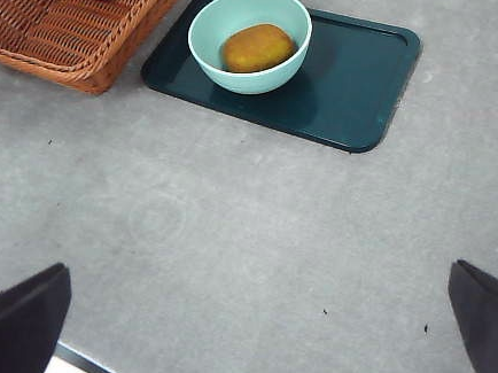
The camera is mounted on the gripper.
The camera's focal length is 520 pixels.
Compared with the fingertips, the dark rectangular plate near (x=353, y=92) sits off to the side by 9.4 centimetres right.
Seen from the wrist camera, the bowl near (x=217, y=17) is offset from the fingertips by 4.3 centimetres left.
Along the gripper's pointing direction, the bowl lies ahead of the fingertips by 44.3 centimetres.
To be aimed dead at the bowl, I should move in my camera view up.
Moving straight along its axis, the tool tip reaches the level of the dark rectangular plate after 39.5 centimetres.
